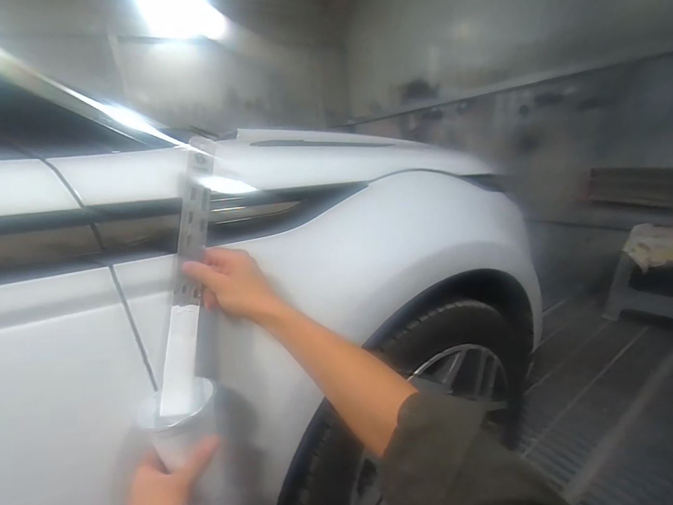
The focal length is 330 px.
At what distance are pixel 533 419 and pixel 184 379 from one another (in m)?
1.387

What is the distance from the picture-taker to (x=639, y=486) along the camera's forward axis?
0.983 metres

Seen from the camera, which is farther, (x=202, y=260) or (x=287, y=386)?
(x=287, y=386)

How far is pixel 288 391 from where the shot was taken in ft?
1.636

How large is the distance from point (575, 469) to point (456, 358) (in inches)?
27.71

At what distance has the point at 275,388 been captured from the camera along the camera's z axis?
49.2 centimetres

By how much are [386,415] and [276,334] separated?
15.4 cm

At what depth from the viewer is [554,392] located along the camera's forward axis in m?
1.334

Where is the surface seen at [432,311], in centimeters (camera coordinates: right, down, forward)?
(19.9, 12.2, 69.3)

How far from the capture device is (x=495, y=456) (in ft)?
0.874

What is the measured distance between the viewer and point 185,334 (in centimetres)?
41.7

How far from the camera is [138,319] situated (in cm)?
41.9

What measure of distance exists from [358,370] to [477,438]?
0.381 ft

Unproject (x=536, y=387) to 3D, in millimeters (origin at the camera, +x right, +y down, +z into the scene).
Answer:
(830, 562, 1390)

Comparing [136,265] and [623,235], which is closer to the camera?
[136,265]

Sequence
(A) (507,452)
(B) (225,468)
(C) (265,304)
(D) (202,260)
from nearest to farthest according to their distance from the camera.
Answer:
1. (A) (507,452)
2. (C) (265,304)
3. (D) (202,260)
4. (B) (225,468)

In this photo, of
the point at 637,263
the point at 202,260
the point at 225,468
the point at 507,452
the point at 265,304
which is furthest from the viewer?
the point at 637,263

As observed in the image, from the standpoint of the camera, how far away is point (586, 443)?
1142 millimetres

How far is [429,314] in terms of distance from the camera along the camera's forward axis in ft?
2.273

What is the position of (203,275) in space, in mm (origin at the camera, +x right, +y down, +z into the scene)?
(-165, 29, 416)

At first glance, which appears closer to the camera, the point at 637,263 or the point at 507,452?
the point at 507,452

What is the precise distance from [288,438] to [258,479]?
0.071 meters

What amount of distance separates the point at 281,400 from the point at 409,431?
0.884 feet
